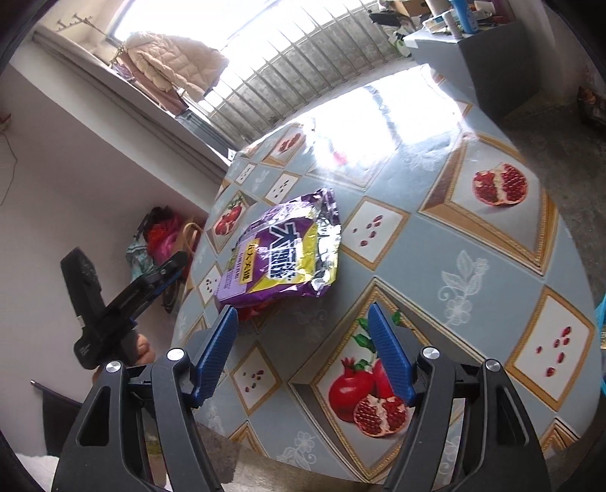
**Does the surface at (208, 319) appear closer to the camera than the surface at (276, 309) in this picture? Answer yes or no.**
no

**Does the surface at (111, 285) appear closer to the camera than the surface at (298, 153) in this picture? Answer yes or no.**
no

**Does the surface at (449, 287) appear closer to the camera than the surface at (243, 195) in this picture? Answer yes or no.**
yes

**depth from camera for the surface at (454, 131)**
about 8.0 in

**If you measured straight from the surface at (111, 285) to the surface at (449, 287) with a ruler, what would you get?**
about 67.7 in

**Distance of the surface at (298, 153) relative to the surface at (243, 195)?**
about 5.7 in

